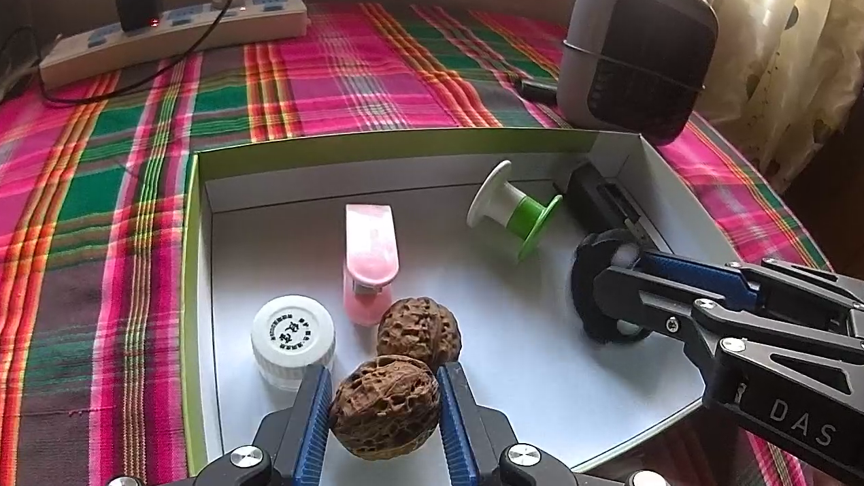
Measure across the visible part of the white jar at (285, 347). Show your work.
Real size ≈ 2.7 cm
Opposite edges: (255, 363), (333, 324)
Apparent size = sqrt((333 - 255)^2 + (363 - 324)^2) = 87 px
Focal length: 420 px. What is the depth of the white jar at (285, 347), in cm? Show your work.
Distance = focal length * real size / apparent size = 420 * 2.7 / 87 = 13.0 cm
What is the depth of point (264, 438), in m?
0.086
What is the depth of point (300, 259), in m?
0.169
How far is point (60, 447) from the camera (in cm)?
10.7
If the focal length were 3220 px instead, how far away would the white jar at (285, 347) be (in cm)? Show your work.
Distance = focal length * real size / apparent size = 3220 * 2.7 / 87 = 99.9 cm
